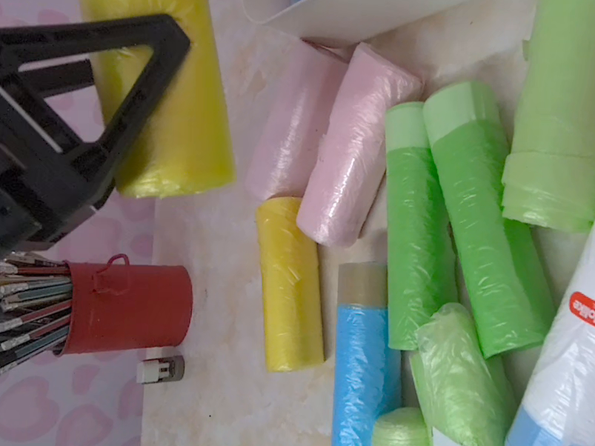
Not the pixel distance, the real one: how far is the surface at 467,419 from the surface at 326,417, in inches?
~7.5 inches
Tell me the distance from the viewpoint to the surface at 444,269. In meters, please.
~0.296 meters
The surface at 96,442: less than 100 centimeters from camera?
yes
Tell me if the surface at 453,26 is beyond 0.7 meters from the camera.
no
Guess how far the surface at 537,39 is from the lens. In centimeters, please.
~22.9 centimeters
